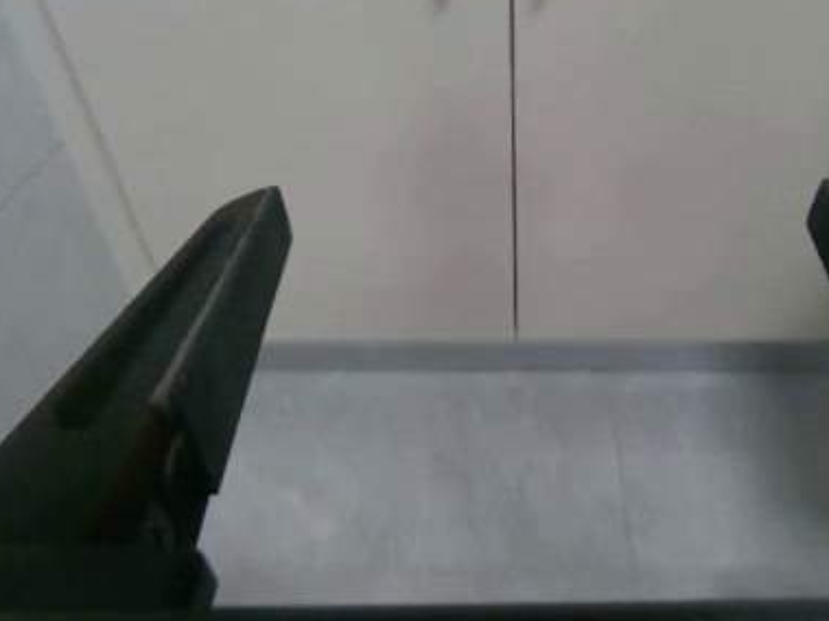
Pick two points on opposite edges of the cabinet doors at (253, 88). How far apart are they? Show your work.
Physical size ≈ 39.6 cm
Endpoints: (82, 88), (510, 88)
Size in the image = 510 - 82 = 428 px
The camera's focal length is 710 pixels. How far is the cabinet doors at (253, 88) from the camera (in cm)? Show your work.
Depth = focal length × physical size / size in the image = 710 × 39.6 / 428 = 65.7 cm
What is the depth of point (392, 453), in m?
0.87
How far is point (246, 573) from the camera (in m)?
0.75
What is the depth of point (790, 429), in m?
0.88
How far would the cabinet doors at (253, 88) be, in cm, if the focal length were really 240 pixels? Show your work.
Depth = focal length × physical size / size in the image = 240 × 39.6 / 428 = 22.2 cm
